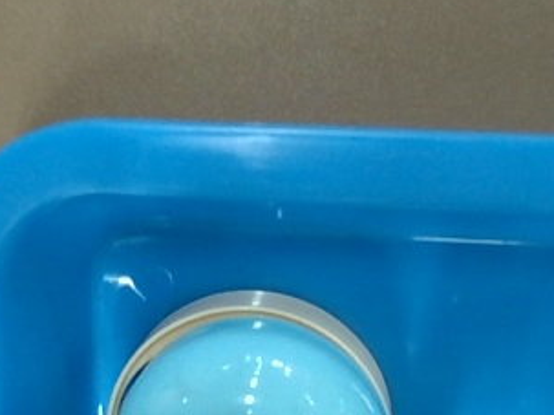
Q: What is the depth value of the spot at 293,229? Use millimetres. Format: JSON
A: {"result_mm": 154}
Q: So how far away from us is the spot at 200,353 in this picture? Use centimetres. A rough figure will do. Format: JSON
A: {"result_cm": 13}
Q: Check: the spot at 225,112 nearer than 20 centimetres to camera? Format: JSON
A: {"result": true}
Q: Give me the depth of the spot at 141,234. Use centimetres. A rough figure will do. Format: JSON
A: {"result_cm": 16}
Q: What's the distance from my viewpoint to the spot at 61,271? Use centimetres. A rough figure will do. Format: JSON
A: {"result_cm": 15}
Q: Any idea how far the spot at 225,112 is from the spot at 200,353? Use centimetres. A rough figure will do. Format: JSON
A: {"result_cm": 6}
